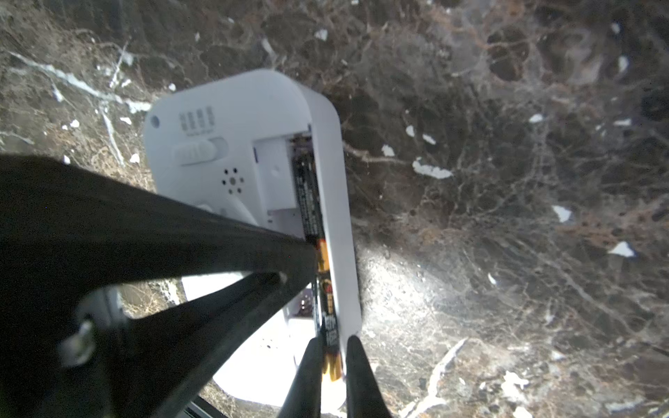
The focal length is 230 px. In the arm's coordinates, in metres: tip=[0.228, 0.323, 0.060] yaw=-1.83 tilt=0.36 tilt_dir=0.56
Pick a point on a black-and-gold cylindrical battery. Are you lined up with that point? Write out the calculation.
Black-and-gold cylindrical battery: pixel (330, 325)
Spot straight below the gripper: (336, 338)
Offset right in the image: about -0.003 m
Offset up in the image: about 0.006 m
Image right, in the arm's axes = (cos(yaw), sin(yaw)) = (cos(-1.83), sin(-1.83)) = (-0.256, -0.967)
Image up, in the arm's axes = (-sin(yaw), cos(yaw)) = (0.967, -0.256)
Move = offset right * image right + offset up * image up = -0.003 * (-0.256, -0.967) + 0.006 * (0.967, -0.256) = (0.007, 0.001) m
Goal = tip + move = (0.228, 0.323) + (0.007, 0.001) = (0.235, 0.324) m
Distance to move = sqrt(0.007^2 + 0.001^2) = 0.007 m
Lined up (within 0.02 m)? 0.007 < 0.02, so yes
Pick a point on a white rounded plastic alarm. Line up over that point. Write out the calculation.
White rounded plastic alarm: pixel (235, 119)
Spot straight below the gripper: (336, 338)
Offset right in the image: about -0.034 m
Offset up in the image: about 0.083 m
Image right, in the arm's axes = (cos(yaw), sin(yaw)) = (cos(-1.83), sin(-1.83)) = (-0.256, -0.967)
Image up, in the arm's axes = (-sin(yaw), cos(yaw)) = (0.967, -0.256)
Move = offset right * image right + offset up * image up = -0.034 * (-0.256, -0.967) + 0.083 * (0.967, -0.256) = (0.089, 0.012) m
Goal = tip + move = (0.228, 0.323) + (0.089, 0.012) = (0.317, 0.335) m
Distance to move = sqrt(0.089^2 + 0.012^2) = 0.090 m
Lined up before the move (within 0.02 m)? 0.090 >= 0.02, so no
